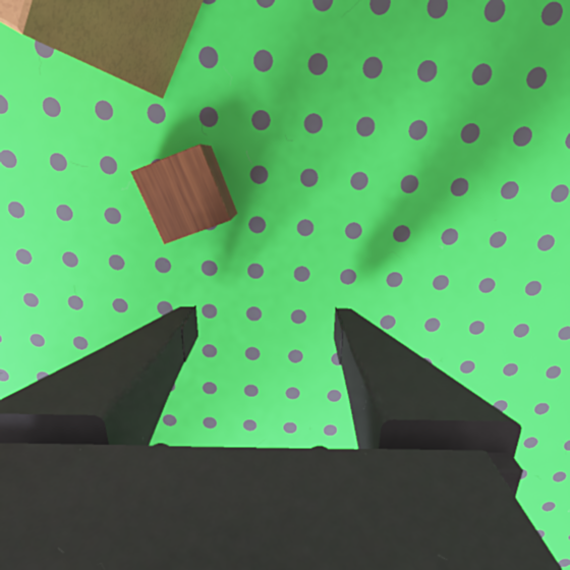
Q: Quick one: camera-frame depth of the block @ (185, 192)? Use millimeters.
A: approximately 151 mm
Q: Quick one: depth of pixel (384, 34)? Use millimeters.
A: approximately 152 mm
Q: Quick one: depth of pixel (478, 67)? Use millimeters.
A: approximately 155 mm
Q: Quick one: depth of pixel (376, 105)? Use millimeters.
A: approximately 160 mm
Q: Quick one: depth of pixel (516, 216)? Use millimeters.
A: approximately 173 mm
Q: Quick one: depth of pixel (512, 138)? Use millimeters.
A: approximately 163 mm
